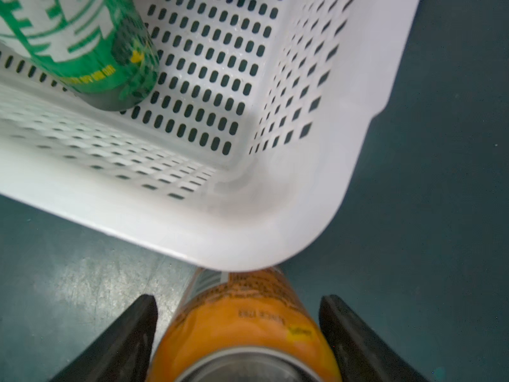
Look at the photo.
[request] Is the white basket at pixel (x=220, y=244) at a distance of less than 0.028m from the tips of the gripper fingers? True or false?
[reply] False
